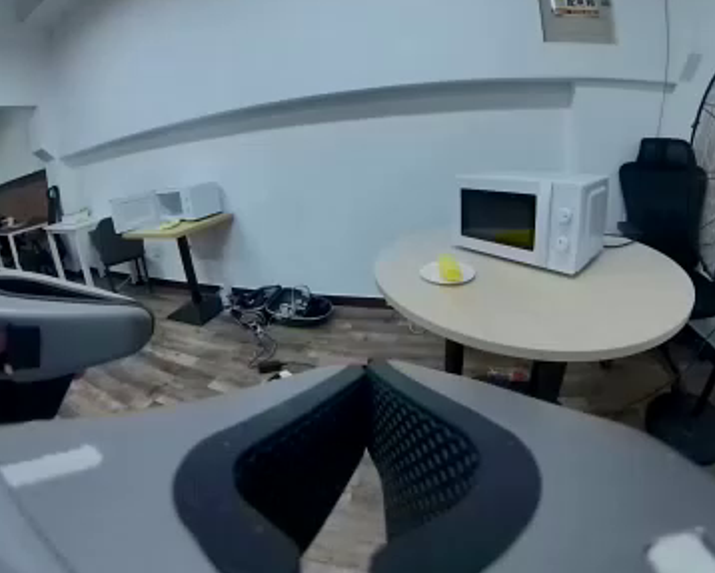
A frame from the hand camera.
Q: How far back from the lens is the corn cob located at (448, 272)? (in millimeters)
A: 773mm.
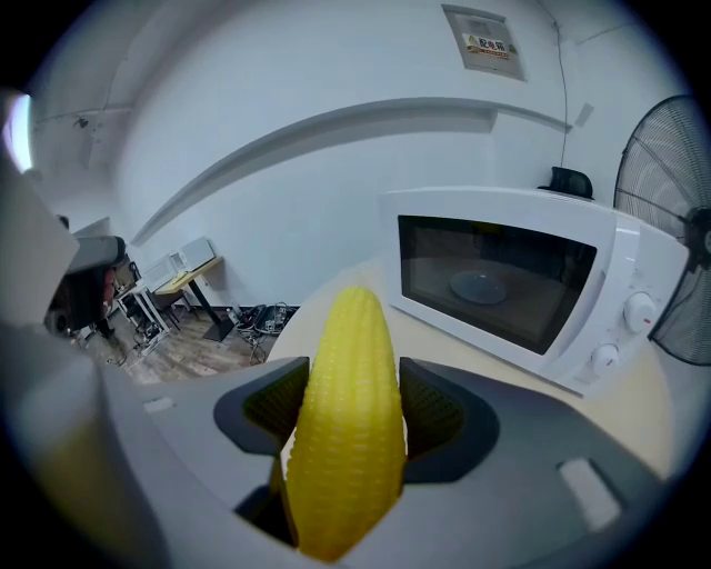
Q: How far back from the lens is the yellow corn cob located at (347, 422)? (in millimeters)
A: 59mm.
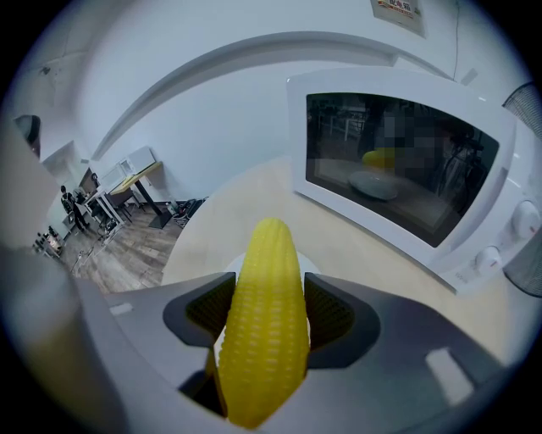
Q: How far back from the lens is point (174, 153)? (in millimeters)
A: 1157mm.
